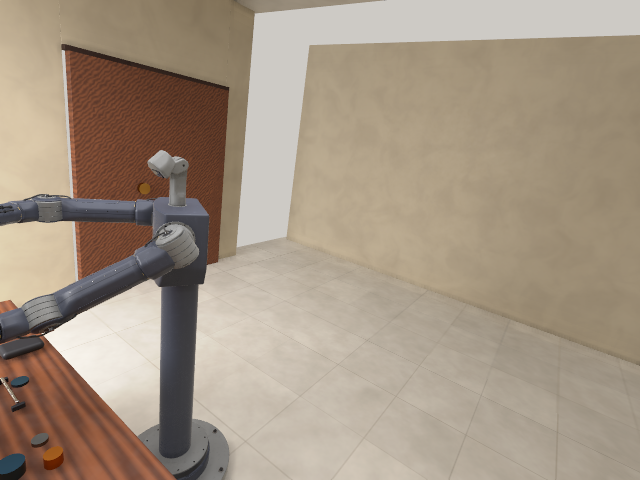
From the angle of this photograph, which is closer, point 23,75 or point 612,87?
point 23,75

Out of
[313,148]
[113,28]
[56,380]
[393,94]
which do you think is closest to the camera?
[56,380]

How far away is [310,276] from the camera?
4.458m

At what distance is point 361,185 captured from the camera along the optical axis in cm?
492.5

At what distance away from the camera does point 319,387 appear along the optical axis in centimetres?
248.7

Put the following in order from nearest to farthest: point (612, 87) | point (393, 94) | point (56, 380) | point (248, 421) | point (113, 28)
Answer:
1. point (56, 380)
2. point (248, 421)
3. point (113, 28)
4. point (612, 87)
5. point (393, 94)

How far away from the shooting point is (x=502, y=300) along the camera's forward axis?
4.085 meters

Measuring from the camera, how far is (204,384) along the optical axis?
92.67 inches

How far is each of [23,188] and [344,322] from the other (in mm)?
2946

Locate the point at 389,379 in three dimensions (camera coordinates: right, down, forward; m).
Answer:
(0.542, 1.087, 2.686)

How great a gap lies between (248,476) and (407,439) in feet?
3.241

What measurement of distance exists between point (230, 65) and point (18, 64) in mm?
1972

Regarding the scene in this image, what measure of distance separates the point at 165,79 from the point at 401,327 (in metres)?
3.351

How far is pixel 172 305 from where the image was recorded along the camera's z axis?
1432mm

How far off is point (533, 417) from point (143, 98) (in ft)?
13.637

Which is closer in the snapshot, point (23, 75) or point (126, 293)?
point (23, 75)

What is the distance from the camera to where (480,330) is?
369.0 cm

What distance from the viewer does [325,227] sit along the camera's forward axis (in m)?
5.394

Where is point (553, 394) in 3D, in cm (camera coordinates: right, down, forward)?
(189.6, 125.5, 279.9)

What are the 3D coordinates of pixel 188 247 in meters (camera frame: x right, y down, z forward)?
(-0.447, 0.025, 1.171)

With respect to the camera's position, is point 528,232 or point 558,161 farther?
point 528,232

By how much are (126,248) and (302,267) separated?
214.5 cm

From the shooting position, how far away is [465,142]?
4058 millimetres
